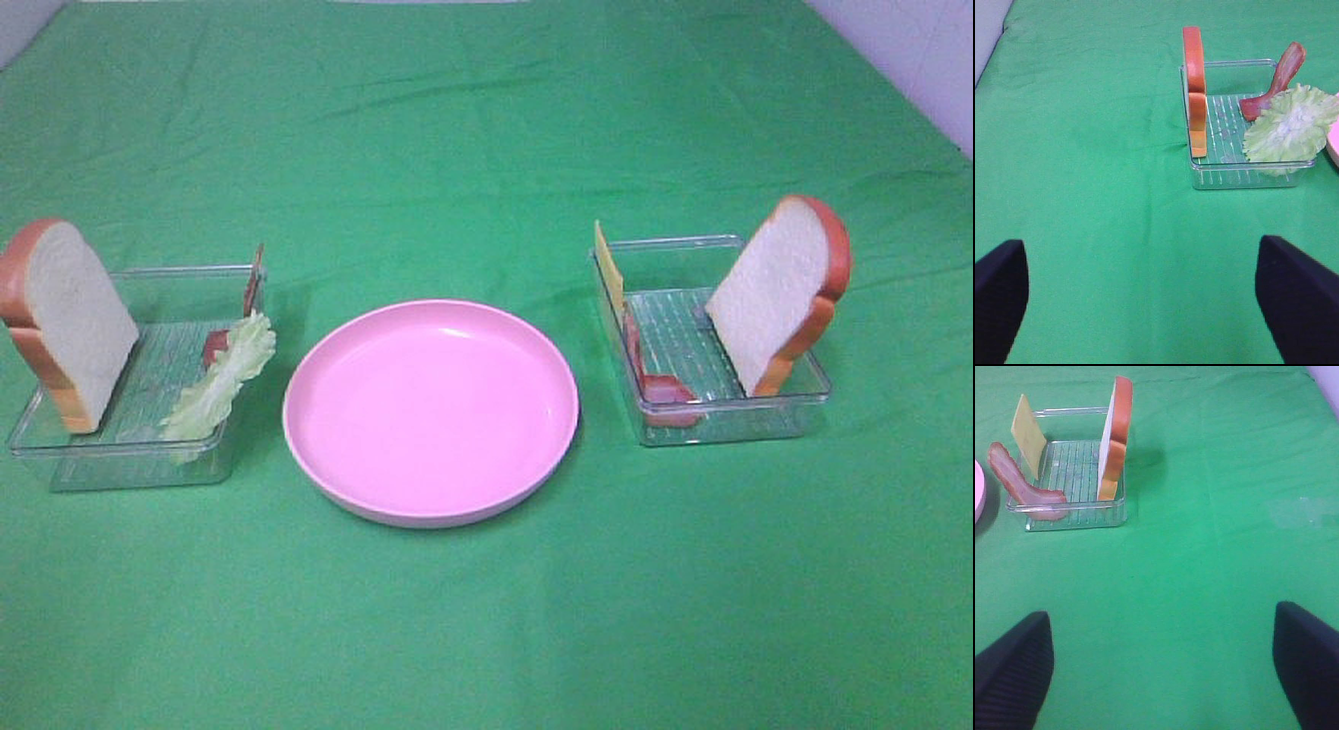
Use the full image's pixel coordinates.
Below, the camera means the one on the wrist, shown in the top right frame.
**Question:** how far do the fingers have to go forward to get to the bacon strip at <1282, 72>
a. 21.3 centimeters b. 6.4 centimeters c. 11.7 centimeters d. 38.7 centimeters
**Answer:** d.

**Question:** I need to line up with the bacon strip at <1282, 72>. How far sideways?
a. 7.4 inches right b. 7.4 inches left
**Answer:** a.

